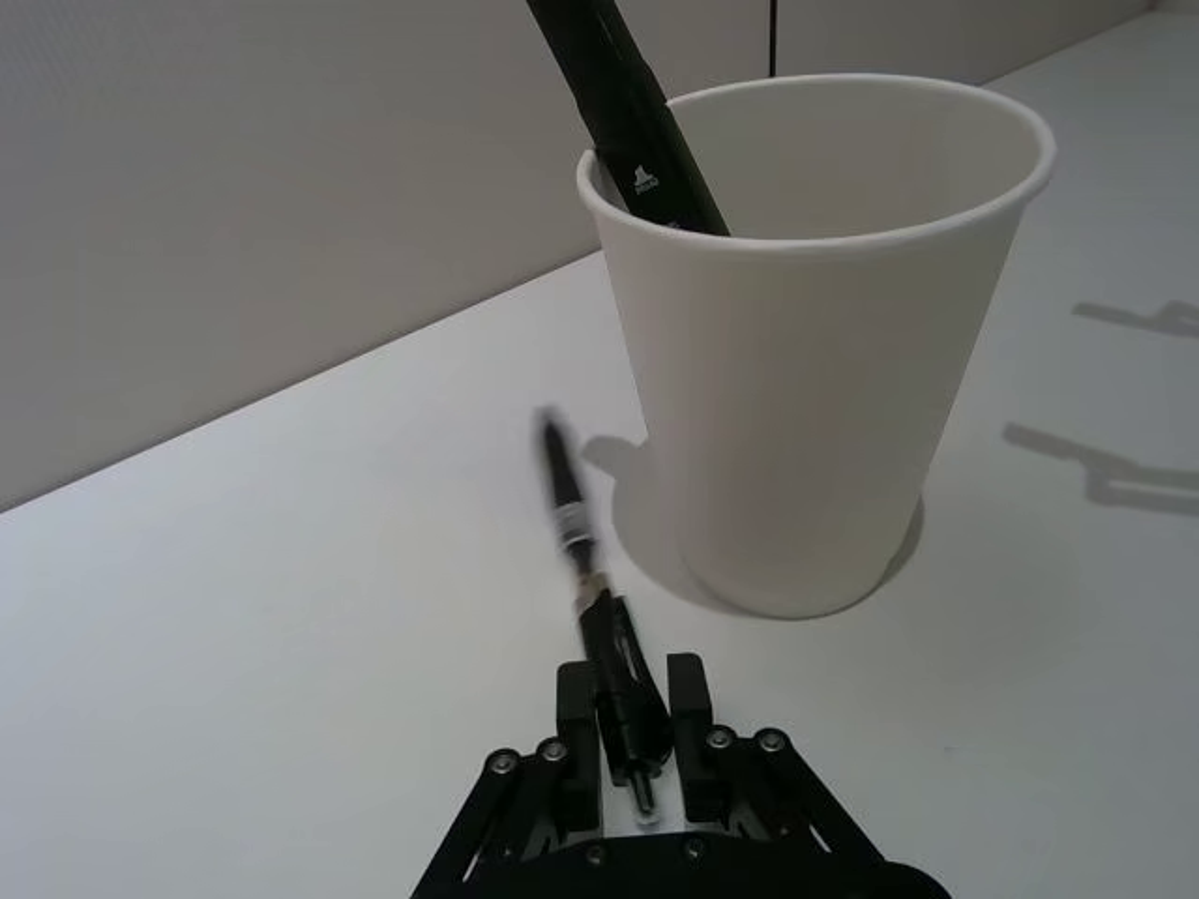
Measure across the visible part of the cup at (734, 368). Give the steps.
Real span ≈ 13.8 cm
Edge pixels: (652, 576), (852, 75)
Span in the image = √((852 - 652)² + (576 - 75)²) = 539 px
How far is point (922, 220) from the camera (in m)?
0.17
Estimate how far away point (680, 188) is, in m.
0.15
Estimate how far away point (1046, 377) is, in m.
0.26
